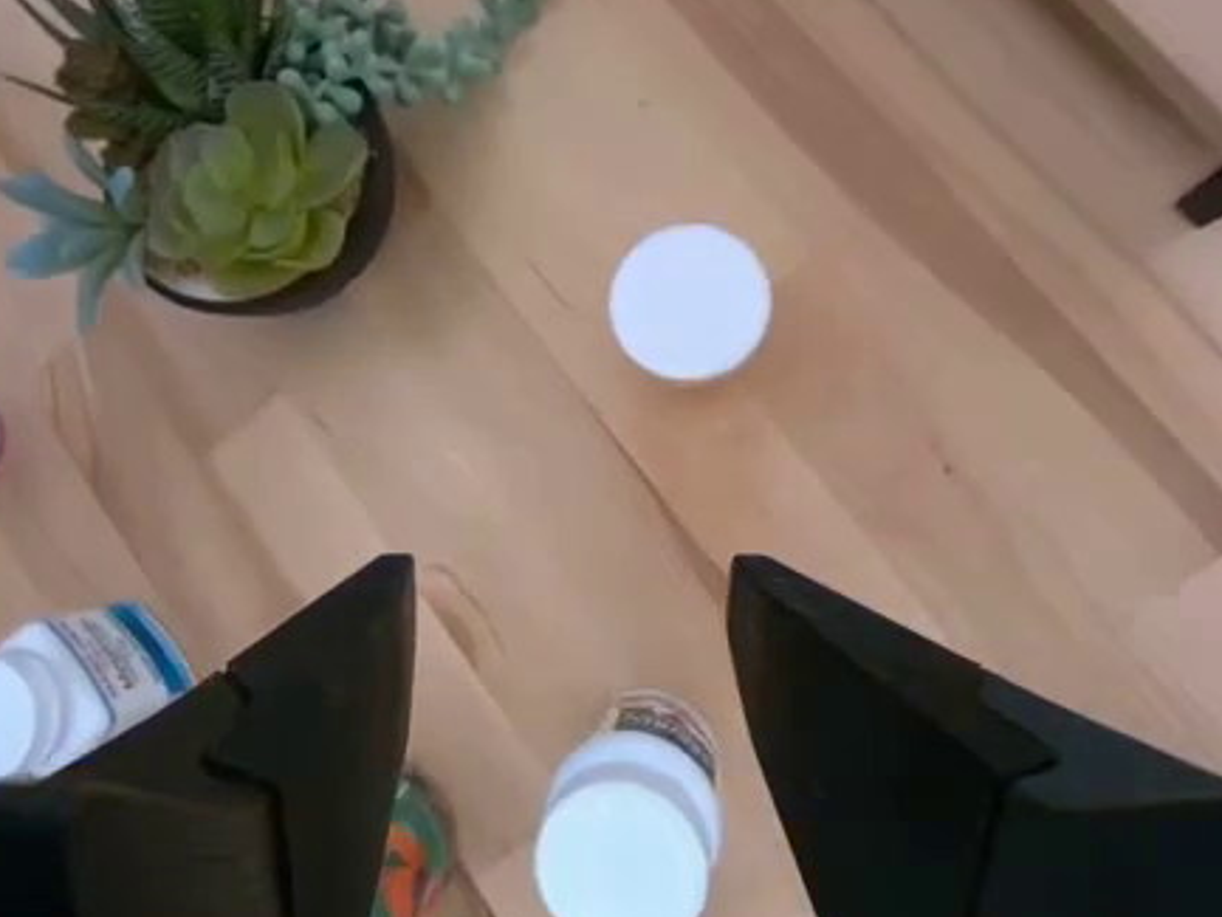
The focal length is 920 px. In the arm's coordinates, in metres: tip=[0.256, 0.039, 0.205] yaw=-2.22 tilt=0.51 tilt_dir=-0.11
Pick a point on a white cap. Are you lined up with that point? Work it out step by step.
White cap: pixel (692, 286)
Going straight down, the gripper lands at: (703, 535)
Offset right in the picture ≈ 0.002 m
Offset up in the picture ≈ 0.072 m
Picture right, in the arm's axes = (cos(yaw), sin(yaw)) = (cos(-2.22), sin(-2.22)) = (-0.605, -0.797)
Picture up, in the arm's axes = (-sin(yaw), cos(yaw)) = (0.797, -0.605)
Move = offset right × picture right + offset up × picture up = 0.002 × (-0.605, -0.797) + 0.072 × (0.797, -0.605) = (0.056, -0.045) m
New position = tip + move = (0.256, 0.039) + (0.056, -0.045) = (0.312, -0.006) m
Length of the move = √(0.056² + (-0.045)²) = 0.072 m
Lined up (within 0.02 m)? 0.072 ≥ 0.02, so no
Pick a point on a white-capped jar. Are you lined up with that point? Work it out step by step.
White-capped jar: pixel (630, 825)
Going straight down, the gripper lands at: (703, 535)
Offset right in the picture ≈ -0.013 m
Offset up in the picture ≈ -0.070 m
Picture right, in the arm's axes = (cos(yaw), sin(yaw)) = (cos(-2.22), sin(-2.22)) = (-0.605, -0.797)
Picture up, in the arm's axes = (-sin(yaw), cos(yaw)) = (0.797, -0.605)
Move = offset right × picture right + offset up × picture up = -0.013 × (-0.605, -0.797) + (-0.070) × (0.797, -0.605) = (-0.048, 0.053) m
New position = tip + move = (0.256, 0.039) + (-0.048, 0.053) = (0.208, 0.092) m
Length of the move = √((-0.048)² + 0.053²) = 0.072 m
Lined up (within 0.02 m)? 0.072 ≥ 0.02, so no
